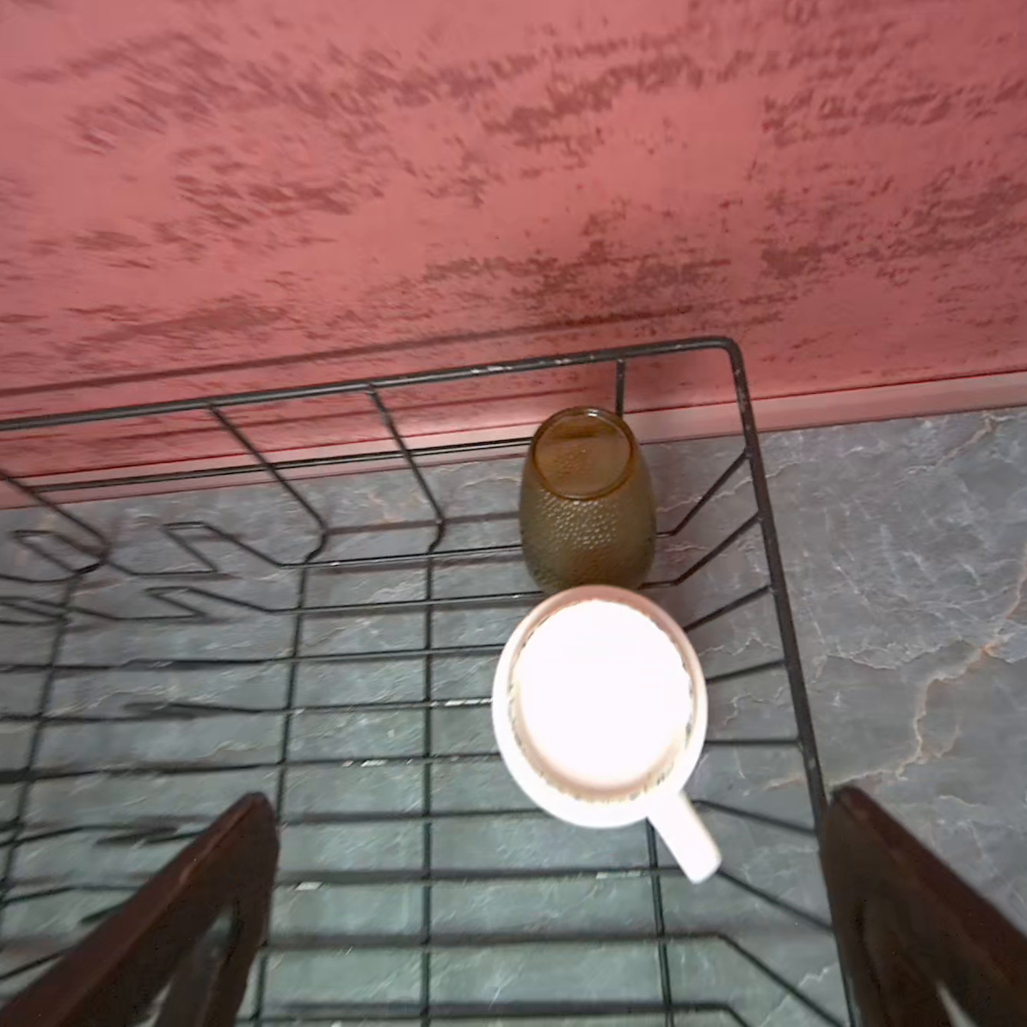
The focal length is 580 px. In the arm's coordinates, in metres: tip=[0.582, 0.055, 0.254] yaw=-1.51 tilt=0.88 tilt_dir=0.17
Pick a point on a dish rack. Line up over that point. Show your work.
Dish rack: pixel (37, 673)
Spot straight below the gripper: (582, 790)
Gap right in the picture ≈ -0.346 m
Gap up in the picture ≈ 0.059 m
Picture right, in the arm's axes = (cos(yaw), sin(yaw)) = (cos(-1.51), sin(-1.51)) = (0.061, -0.998)
Picture up, in the arm's axes = (-sin(yaw), cos(yaw)) = (0.998, 0.061)
Move = gap right · picture right + gap up · picture up = -0.346 · (0.061, -0.998) + 0.059 · (0.998, 0.061) = (0.038, 0.349) m
New position = tip + move = (0.582, 0.055) + (0.038, 0.349) = (0.620, 0.404) m
Length of the move = √(0.038² + 0.349²) = 0.351 m
Lined up already (within 0.02 m)? 0.351 ≥ 0.02, so no
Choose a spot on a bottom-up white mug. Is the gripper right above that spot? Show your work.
Bottom-up white mug: pixel (599, 680)
Spot straight below the gripper: (582, 790)
Gap right in the picture ≈ 0.007 m
Gap up in the picture ≈ 0.036 m
Picture right, in the arm's axes = (cos(yaw), sin(yaw)) = (cos(-1.51), sin(-1.51)) = (0.061, -0.998)
Picture up, in the arm's axes = (-sin(yaw), cos(yaw)) = (0.998, 0.061)
Move = gap right · picture right + gap up · picture up = 0.007 · (0.061, -0.998) + 0.036 · (0.998, 0.061) = (0.036, -0.005) m
New position = tip + move = (0.582, 0.055) + (0.036, -0.005) = (0.618, 0.050) m
Length of the move = √(0.036² + (-0.005)²) = 0.036 m
Lined up (within 0.02 m)? 0.036 ≥ 0.02, so no
